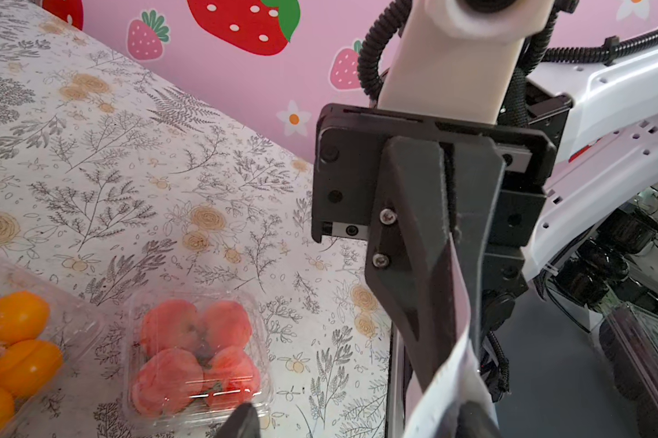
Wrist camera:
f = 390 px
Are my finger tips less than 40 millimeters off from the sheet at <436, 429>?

yep

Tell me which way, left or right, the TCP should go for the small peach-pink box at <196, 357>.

left

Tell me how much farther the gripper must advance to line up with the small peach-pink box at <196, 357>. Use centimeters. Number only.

13.2

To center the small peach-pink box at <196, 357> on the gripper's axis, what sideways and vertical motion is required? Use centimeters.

left: 11.7, then down: 12.9

